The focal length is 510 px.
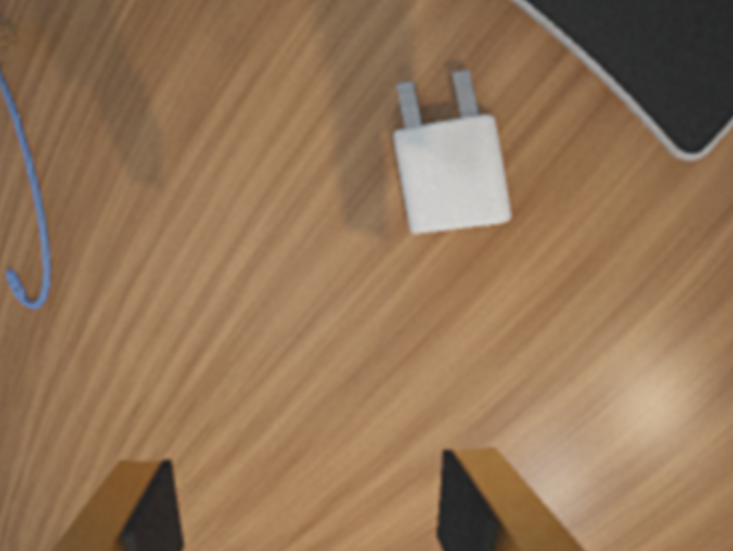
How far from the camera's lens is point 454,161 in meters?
0.184

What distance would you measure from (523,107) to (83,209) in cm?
23.7

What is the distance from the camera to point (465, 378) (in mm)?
213

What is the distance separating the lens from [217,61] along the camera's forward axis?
8.66 inches

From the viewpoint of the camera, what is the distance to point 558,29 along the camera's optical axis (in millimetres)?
167

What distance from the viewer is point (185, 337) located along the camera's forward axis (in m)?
0.256

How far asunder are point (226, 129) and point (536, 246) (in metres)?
0.145

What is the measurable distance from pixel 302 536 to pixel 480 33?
263mm

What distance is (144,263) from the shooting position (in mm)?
256

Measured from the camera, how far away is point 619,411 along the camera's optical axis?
19.3cm

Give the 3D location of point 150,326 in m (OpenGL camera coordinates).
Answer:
(-0.118, -0.027, -0.263)

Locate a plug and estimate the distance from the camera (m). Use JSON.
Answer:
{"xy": [449, 163], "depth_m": 0.184}

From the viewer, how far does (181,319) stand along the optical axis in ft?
0.836

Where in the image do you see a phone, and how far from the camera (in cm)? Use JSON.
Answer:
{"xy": [627, 7], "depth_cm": 15.6}

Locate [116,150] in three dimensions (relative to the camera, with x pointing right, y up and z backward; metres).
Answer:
(-0.132, 0.070, -0.248)
